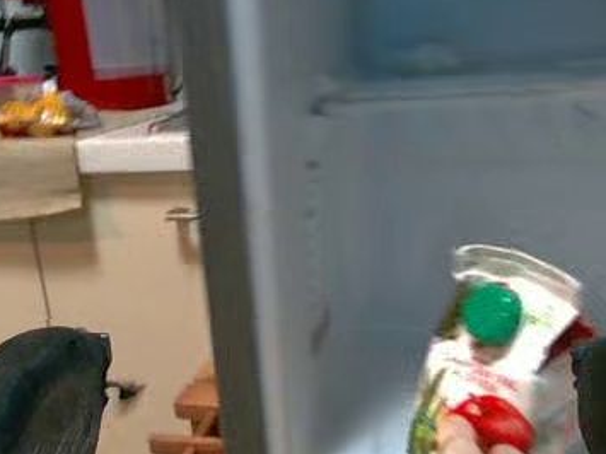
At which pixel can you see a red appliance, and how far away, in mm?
[89, 11], 1068 mm

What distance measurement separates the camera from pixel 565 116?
1.493 feet

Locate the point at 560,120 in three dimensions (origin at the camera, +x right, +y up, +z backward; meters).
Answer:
(0.168, 0.069, -0.457)

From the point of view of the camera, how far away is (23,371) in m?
0.075

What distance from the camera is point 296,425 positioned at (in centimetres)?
34.1

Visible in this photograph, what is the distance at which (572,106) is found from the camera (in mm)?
452

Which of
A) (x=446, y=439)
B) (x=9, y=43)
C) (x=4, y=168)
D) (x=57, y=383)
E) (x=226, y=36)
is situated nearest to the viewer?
(x=57, y=383)

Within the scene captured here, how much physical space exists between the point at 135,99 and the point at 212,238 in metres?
0.867

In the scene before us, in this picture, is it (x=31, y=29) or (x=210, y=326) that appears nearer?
(x=210, y=326)

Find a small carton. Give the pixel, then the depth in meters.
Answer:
(495, 371), 0.322 meters

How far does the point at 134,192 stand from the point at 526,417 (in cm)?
57.8

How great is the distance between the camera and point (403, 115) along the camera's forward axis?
18.61 inches

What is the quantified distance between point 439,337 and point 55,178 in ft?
1.862

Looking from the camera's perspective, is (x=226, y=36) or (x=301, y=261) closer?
(x=226, y=36)

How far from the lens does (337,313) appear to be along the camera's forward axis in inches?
17.10

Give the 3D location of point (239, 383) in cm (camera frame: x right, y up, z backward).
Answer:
(-3.1, -7.6, -32.7)

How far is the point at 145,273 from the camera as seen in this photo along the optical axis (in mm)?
813

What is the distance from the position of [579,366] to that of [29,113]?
2.642 ft

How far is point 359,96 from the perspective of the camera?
44.6 centimetres
